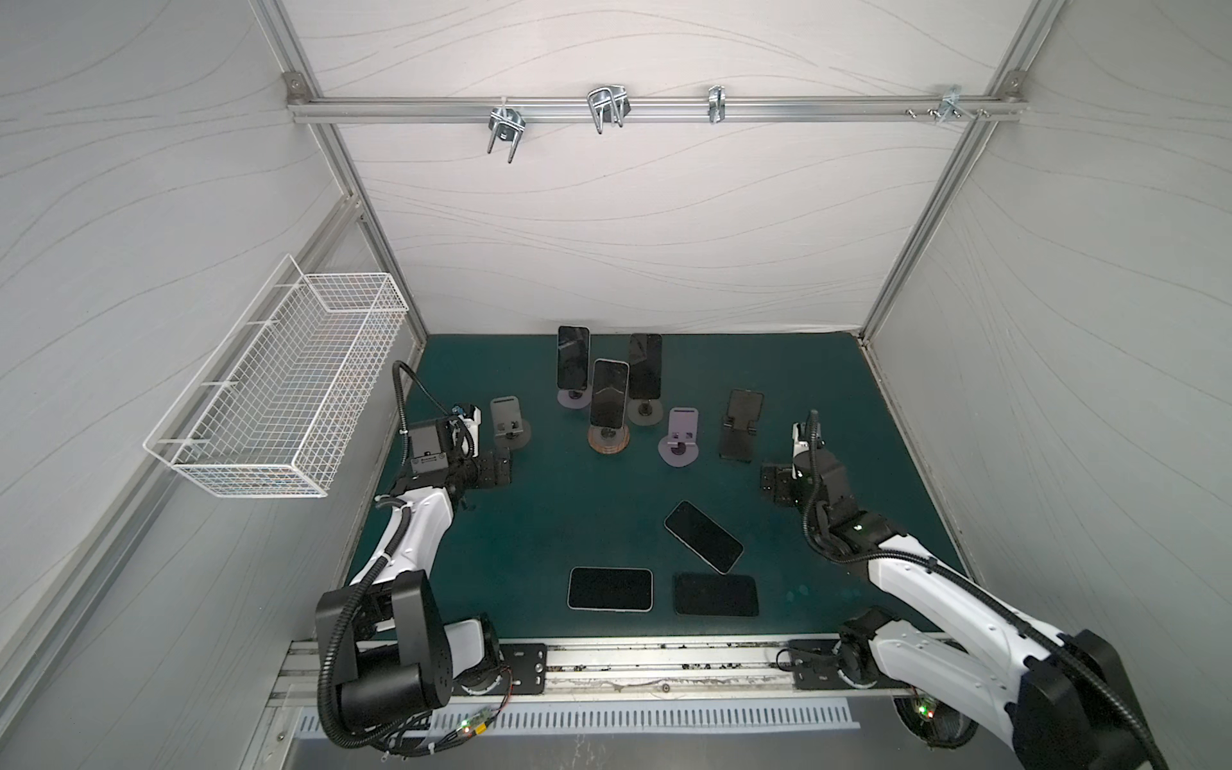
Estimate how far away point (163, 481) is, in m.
0.541
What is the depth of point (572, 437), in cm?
104.4
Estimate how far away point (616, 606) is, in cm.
80.5
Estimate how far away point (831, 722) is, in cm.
71.4
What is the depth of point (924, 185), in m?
0.970
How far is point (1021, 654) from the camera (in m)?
0.435
